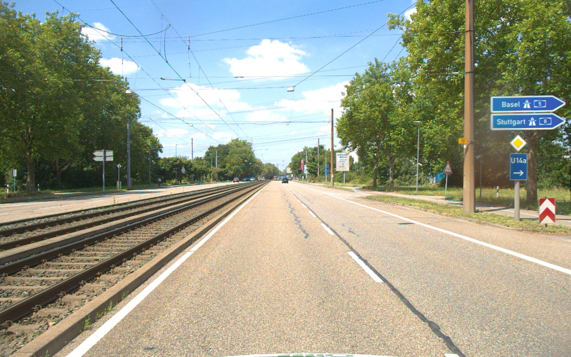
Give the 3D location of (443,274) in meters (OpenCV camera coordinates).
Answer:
(2.50, 1.54, 7.82)

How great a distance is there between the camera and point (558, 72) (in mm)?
20484

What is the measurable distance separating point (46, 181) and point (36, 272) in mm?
63126

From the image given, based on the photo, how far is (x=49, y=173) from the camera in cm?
6487

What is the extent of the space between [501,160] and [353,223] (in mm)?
52948

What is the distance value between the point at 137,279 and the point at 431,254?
19.8ft

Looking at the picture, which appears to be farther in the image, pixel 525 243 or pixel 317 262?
pixel 525 243

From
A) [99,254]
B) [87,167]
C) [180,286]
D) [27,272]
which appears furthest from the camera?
[87,167]

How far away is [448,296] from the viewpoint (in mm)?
6293

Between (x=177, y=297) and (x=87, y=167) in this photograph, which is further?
(x=87, y=167)

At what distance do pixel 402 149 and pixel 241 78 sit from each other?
36.5m

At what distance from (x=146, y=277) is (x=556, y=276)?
642 cm

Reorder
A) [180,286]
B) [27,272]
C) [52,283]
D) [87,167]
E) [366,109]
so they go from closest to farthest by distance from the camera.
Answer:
[180,286], [52,283], [27,272], [366,109], [87,167]

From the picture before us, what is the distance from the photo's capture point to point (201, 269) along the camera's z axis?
7866 mm

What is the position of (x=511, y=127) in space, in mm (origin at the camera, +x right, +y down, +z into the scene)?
(7889, -1631, 17086)

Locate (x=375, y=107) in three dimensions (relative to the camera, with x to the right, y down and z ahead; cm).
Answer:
(864, -660, 4861)

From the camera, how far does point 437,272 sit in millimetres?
8056

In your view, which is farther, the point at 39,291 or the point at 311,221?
the point at 311,221

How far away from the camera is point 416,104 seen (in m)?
50.4

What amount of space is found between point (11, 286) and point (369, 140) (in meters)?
61.8

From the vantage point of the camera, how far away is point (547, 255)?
979 centimetres

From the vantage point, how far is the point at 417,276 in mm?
7705

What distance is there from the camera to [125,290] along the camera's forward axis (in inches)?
236
